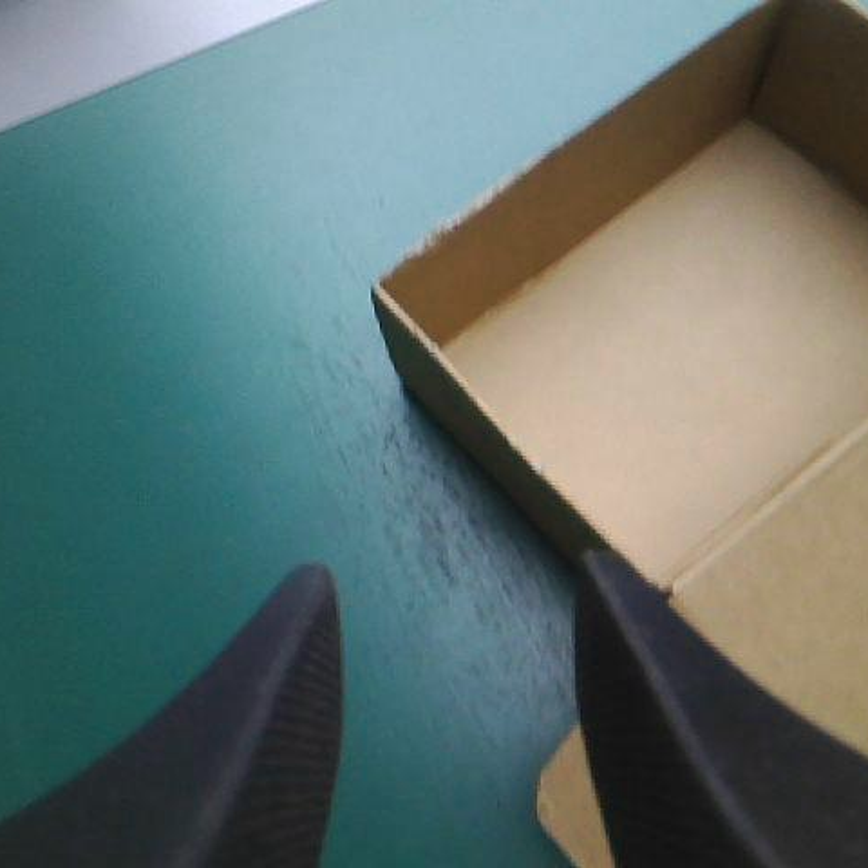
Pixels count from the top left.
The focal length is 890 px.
The along-axis distance from the fingertips to the box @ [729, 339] works out to 14.4 in.
To bring the tool in line with the box, nudge it right.
